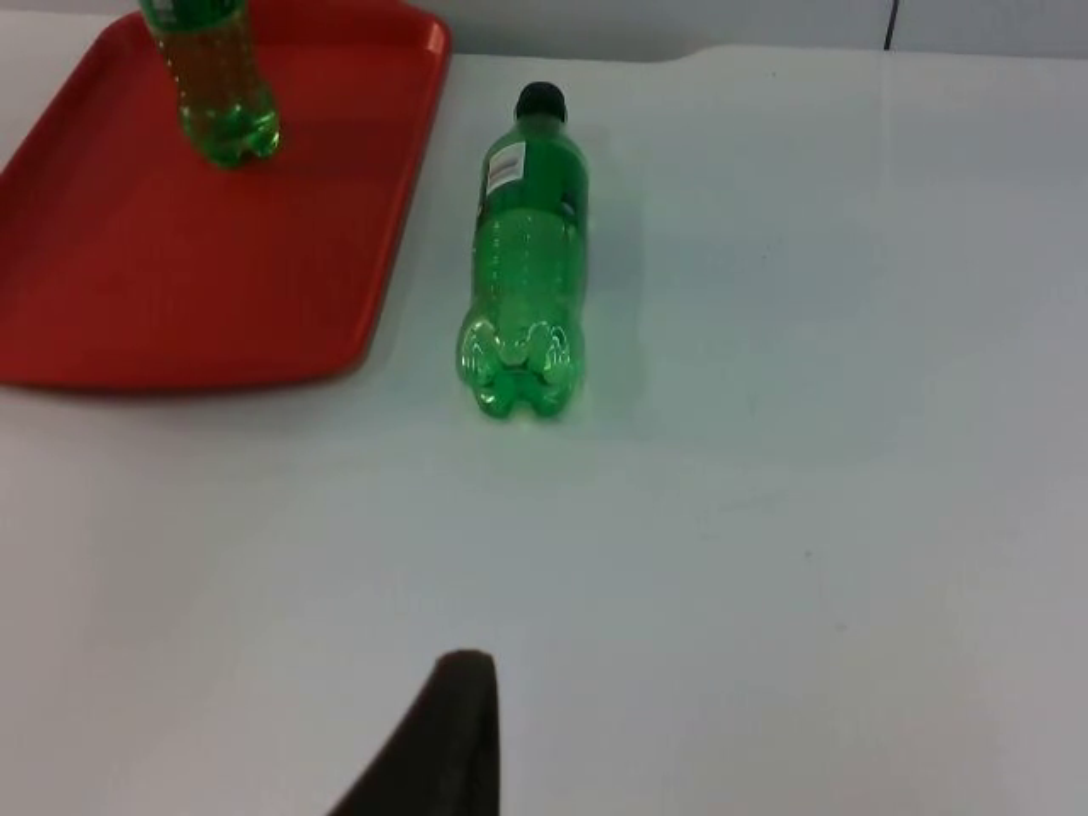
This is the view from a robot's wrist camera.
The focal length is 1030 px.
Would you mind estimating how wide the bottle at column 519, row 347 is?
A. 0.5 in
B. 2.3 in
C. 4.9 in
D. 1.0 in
B

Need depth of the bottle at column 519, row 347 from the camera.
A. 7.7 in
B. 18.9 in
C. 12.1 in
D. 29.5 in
B

